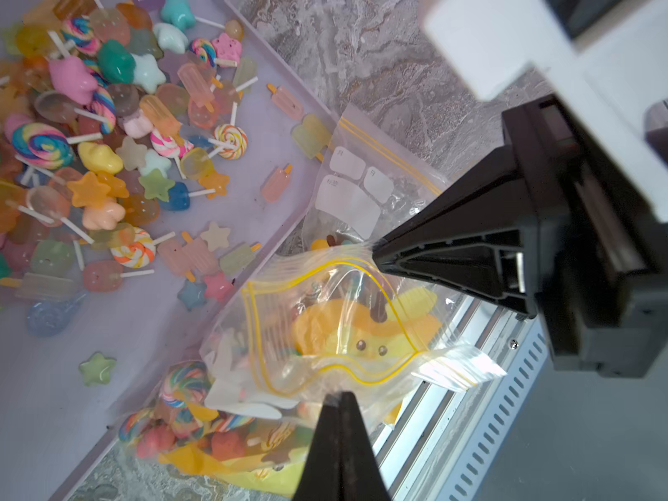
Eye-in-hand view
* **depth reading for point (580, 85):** 6.6 cm
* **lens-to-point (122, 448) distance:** 21.0 cm
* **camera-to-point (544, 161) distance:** 10.6 cm
